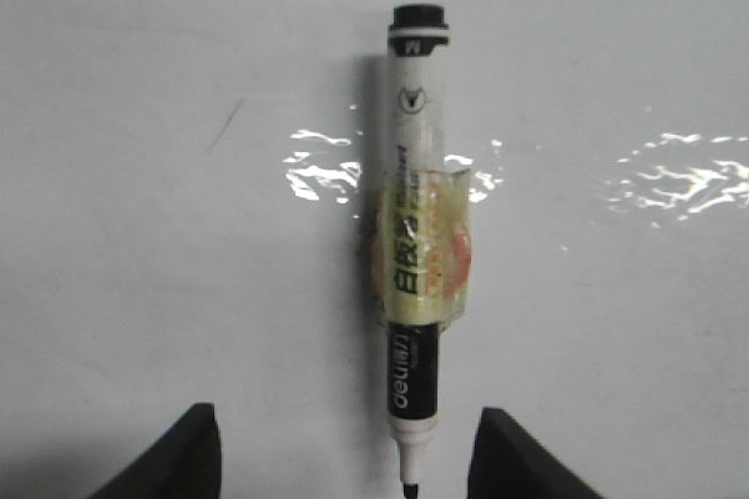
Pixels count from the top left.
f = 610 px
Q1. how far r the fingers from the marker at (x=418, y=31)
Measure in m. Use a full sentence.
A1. The marker is located 0.100 meters from the end effector's fingertips.

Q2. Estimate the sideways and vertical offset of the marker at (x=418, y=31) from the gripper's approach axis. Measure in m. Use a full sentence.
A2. To line the gripper up with the marker at (x=418, y=31) in its own frame, it should move 0.018 meters to the right and 0.074 meters up.

